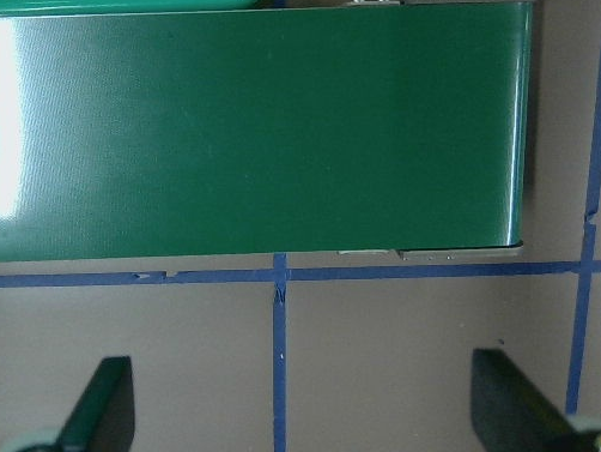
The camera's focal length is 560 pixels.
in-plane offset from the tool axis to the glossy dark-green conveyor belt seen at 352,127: 4.5 cm right, then 6.0 cm up
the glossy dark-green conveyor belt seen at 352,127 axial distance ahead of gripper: 18.5 cm
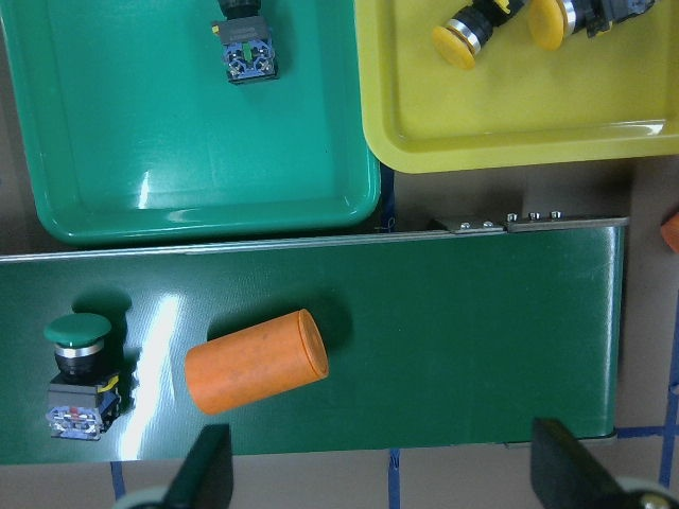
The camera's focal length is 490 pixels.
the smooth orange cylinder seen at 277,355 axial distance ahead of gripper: 14.1 cm
